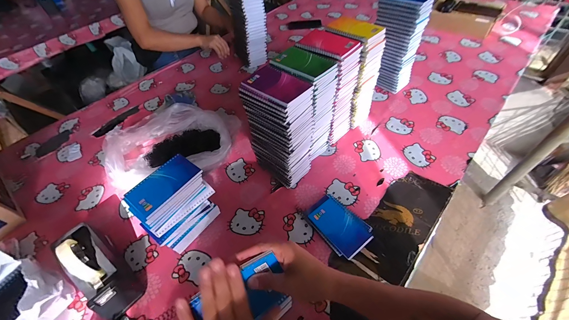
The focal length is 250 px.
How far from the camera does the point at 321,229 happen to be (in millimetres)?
588

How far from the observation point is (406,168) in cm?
69.6

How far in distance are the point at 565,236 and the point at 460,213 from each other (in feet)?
1.517

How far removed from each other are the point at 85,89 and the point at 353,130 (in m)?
2.331

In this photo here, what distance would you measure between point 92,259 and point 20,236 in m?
0.333

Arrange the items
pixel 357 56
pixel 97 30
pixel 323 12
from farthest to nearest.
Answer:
1. pixel 97 30
2. pixel 323 12
3. pixel 357 56

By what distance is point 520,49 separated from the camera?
3.504 feet

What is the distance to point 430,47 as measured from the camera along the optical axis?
1.078m

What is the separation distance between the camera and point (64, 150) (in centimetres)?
86.5

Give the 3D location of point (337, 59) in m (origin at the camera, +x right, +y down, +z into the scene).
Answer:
(0.118, -0.226, 0.557)

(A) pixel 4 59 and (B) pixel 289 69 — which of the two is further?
(A) pixel 4 59

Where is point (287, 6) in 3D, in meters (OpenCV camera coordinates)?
(0.017, -0.939, 1.522)

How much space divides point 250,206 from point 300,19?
1.203 m

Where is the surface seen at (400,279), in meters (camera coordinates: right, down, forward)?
(0.241, 0.250, 0.520)

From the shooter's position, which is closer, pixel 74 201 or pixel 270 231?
pixel 270 231

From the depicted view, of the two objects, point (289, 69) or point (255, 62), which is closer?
point (289, 69)

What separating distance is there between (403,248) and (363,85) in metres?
0.435

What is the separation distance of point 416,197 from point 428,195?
32 millimetres

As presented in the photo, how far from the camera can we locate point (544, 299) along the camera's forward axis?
3.887ft

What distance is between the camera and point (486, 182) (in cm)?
180.2

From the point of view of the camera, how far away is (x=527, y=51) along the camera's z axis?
1.041 m

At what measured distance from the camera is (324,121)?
645 mm

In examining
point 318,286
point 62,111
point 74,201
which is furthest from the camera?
point 62,111
